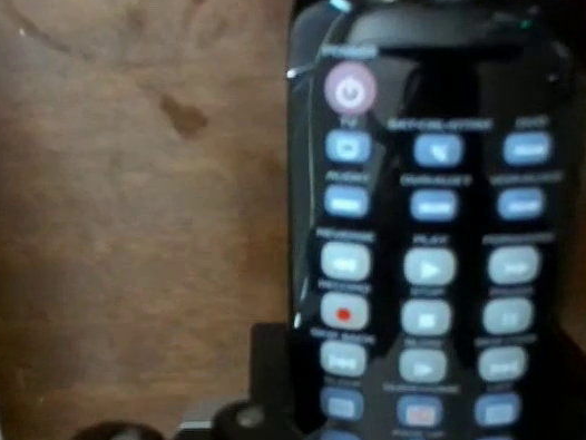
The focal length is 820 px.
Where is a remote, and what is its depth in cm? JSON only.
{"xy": [441, 61], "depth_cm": 12.9}
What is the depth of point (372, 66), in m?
0.130
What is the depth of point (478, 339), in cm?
14.4
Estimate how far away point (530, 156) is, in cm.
13.3
